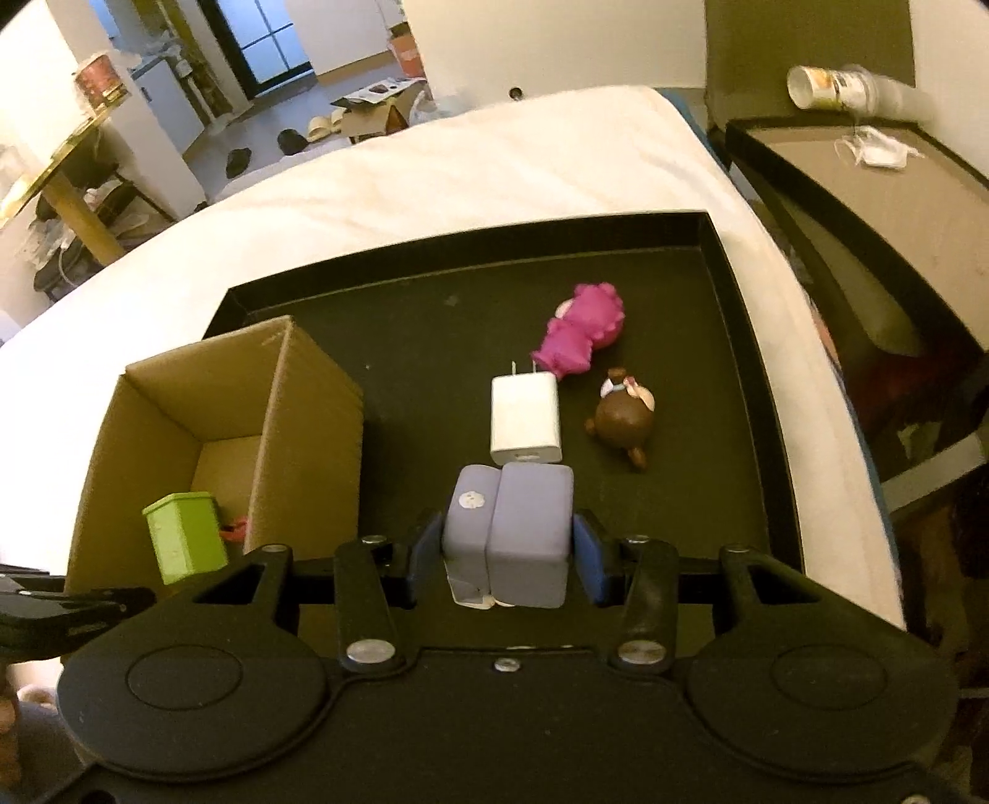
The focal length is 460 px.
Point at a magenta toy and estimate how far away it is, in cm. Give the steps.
Location: (588, 322)
Endpoints: (557, 309), (600, 348)
Size in pixels = sqrt((600 - 557)**2 + (348 - 309)**2) = 58 px
Actual size ~ 3.4 cm
Depth = focal length * actual size / size in pixels = 460 * 3.4 / 58 = 27.0 cm
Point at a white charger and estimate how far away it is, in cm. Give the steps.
Location: (523, 400)
Endpoints: (491, 415), (558, 412)
Size in pixels = sqrt((558 - 491)**2 + (415 - 412)**2) = 67 px
Actual size ~ 3.6 cm
Depth = focal length * actual size / size in pixels = 460 * 3.6 / 67 = 24.7 cm
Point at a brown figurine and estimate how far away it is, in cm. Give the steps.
Location: (623, 417)
Endpoints: (598, 404), (652, 428)
Size in pixels = sqrt((652 - 598)**2 + (428 - 404)**2) = 59 px
Actual size ~ 3.0 cm
Depth = focal length * actual size / size in pixels = 460 * 3.0 / 59 = 23.4 cm
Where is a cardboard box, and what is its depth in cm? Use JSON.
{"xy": [248, 417], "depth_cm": 27.4}
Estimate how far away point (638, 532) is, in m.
0.224
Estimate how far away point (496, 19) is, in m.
0.995
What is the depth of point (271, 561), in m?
0.079
